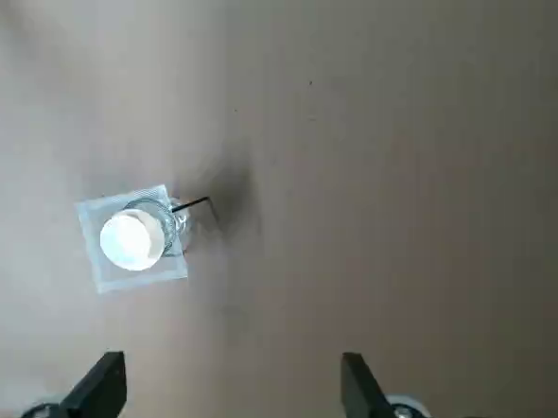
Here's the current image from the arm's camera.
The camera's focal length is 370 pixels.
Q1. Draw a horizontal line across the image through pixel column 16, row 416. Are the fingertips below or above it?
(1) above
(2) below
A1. (1)

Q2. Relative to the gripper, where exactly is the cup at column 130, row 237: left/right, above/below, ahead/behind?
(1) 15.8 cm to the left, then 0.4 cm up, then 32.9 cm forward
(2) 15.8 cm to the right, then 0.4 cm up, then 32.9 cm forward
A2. (1)

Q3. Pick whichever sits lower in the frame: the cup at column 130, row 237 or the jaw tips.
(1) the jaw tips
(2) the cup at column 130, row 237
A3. (1)

